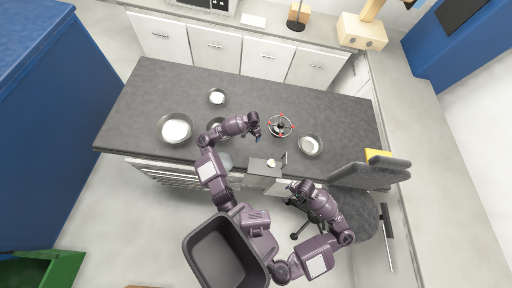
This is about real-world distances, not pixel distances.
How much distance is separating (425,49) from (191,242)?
3033mm

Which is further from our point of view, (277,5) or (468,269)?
(277,5)

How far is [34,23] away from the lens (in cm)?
140.4

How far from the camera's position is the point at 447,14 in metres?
1.92

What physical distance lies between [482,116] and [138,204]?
396.8 cm

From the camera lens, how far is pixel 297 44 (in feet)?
7.82

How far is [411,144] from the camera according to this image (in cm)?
177.3

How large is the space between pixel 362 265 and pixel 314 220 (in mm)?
620

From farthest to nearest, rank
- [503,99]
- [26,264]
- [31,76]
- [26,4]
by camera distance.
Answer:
[503,99] → [26,264] → [26,4] → [31,76]

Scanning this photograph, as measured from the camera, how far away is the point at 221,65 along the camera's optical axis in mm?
2734

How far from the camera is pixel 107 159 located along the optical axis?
7.062 ft

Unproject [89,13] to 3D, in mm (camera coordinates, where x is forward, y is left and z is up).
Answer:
(3110, 2837, 2223)

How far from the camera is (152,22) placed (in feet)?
7.39

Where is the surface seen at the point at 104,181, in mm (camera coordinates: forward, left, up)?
(2049, 1700, -421)

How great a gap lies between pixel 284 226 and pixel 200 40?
101.15 inches

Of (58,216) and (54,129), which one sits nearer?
(54,129)

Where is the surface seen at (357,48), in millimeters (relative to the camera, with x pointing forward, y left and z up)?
(2353, -1308, 1231)

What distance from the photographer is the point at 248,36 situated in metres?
2.35

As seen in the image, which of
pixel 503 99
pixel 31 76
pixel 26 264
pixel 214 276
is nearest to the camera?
pixel 214 276

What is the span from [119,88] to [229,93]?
5.139 feet

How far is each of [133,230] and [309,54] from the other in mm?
2926

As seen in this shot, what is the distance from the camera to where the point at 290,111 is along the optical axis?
1765 mm

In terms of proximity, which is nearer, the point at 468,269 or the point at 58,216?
the point at 468,269
